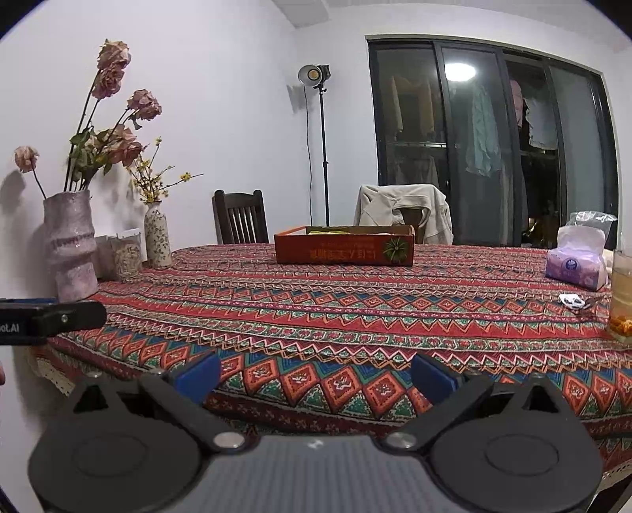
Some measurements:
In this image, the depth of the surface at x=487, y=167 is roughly 213cm.
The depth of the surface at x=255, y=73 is 134cm.
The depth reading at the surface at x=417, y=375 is 12cm.
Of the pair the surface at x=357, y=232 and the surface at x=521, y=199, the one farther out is the surface at x=521, y=199.
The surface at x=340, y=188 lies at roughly 203cm from the camera.
